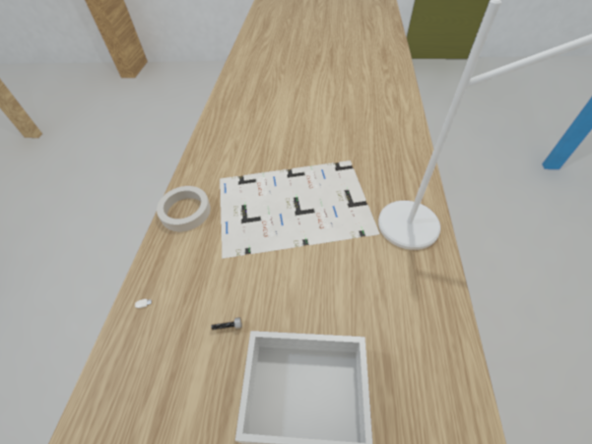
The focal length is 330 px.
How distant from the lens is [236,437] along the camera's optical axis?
0.39 m

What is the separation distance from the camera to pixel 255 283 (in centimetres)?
56.8

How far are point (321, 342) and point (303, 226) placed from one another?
0.24 m

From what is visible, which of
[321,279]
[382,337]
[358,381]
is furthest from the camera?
[321,279]

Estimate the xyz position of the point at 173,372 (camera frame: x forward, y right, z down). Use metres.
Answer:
(0.482, -0.180, 0.222)

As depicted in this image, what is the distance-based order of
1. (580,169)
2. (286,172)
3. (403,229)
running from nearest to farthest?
(403,229)
(286,172)
(580,169)

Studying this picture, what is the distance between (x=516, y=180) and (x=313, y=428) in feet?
6.48

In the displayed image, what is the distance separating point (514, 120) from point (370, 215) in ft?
7.09

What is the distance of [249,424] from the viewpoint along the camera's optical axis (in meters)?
0.44

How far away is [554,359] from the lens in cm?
130.4

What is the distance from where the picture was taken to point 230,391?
465 millimetres

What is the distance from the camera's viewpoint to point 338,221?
646mm

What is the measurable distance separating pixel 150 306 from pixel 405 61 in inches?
38.79

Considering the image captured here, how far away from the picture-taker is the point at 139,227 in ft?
5.80

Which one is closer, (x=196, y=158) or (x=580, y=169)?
(x=196, y=158)

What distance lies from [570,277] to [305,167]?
1.49m

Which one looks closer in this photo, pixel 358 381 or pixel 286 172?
pixel 358 381

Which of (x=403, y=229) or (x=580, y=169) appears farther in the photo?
(x=580, y=169)

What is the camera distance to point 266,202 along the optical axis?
682mm

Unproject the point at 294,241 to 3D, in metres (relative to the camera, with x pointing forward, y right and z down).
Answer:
(0.619, -0.004, 0.037)

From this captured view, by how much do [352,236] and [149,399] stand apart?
16.38 inches

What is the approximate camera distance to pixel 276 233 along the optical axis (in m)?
0.63

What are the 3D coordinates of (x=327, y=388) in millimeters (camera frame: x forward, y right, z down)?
(462, 44, 232)
